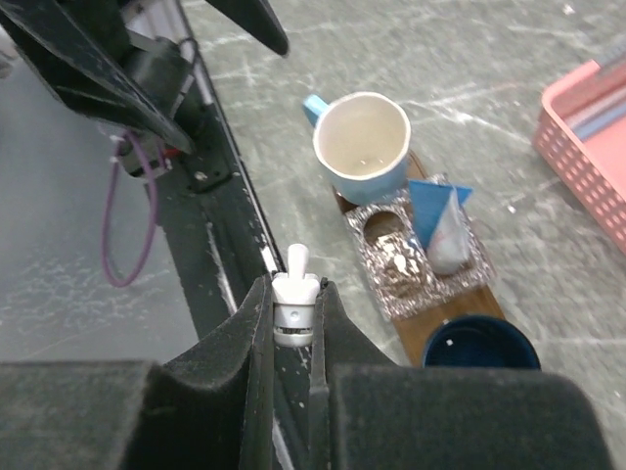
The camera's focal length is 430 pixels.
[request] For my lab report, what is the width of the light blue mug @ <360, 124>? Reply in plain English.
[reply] 0.083 meters or so.
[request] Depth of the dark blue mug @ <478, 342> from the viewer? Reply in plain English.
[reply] The dark blue mug @ <478, 342> sits about 0.405 meters away.
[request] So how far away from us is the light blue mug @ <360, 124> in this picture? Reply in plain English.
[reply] Approximately 0.403 meters.
